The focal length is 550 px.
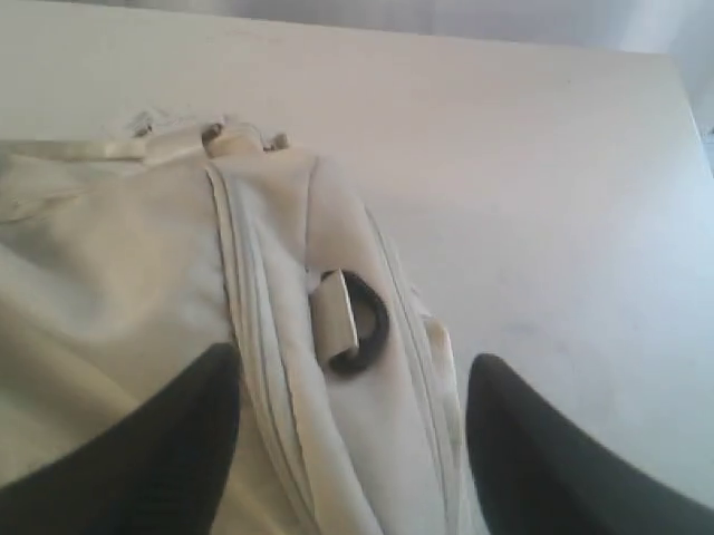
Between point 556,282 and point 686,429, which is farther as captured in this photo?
point 556,282

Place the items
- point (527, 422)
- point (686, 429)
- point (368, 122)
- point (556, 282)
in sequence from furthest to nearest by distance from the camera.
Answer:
1. point (368, 122)
2. point (556, 282)
3. point (686, 429)
4. point (527, 422)

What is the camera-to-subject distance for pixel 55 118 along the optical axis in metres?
0.555

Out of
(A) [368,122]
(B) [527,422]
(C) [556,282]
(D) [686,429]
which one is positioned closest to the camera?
(B) [527,422]

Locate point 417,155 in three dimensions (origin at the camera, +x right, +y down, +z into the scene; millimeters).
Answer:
(59, -85, 526)

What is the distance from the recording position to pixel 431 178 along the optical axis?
511 mm

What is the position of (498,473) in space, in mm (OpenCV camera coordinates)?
(25, 40, 97)

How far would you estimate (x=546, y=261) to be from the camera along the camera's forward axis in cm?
46.5

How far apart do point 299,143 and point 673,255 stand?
346 mm

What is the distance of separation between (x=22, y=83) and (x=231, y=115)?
230 millimetres

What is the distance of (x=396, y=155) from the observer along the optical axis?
20.70 inches

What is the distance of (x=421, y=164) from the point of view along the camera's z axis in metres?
0.520

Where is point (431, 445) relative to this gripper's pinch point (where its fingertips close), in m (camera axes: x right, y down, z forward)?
(0.051, 0.104, 0.253)

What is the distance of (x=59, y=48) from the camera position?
61.3cm

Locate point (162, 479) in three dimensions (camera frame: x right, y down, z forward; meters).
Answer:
(-0.026, 0.031, 0.074)

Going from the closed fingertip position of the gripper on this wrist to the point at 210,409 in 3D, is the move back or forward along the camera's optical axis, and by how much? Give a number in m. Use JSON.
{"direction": "back", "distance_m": 0.025}

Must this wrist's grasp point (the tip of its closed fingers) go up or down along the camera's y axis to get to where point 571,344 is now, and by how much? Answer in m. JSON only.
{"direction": "down", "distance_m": 0.045}

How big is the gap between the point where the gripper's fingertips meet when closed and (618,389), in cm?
35.3

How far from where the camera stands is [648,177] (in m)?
0.513

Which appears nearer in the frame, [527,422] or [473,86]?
[527,422]

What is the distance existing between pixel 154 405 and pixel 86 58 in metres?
0.623

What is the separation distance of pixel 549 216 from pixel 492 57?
0.698 feet

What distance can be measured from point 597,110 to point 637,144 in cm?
5.3

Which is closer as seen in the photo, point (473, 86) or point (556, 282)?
point (556, 282)

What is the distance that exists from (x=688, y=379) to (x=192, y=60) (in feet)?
1.809

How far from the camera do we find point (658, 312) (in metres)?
0.440

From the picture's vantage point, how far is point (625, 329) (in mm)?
432
